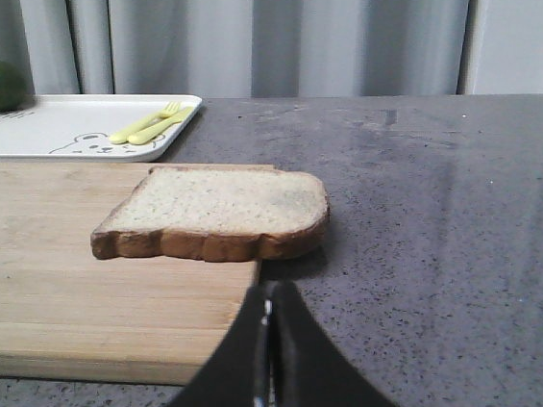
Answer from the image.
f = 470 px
The point at <40, 31> is how far from the camera?

71.5 cm

What's the 3D distance the point at <40, 31> to the point at <0, 289>?

58.7 cm

What's the z-distance of the point at <261, 251> from the camera?

27.7 cm

how far the point at <51, 125> from the point at <261, 251>

44.1 cm

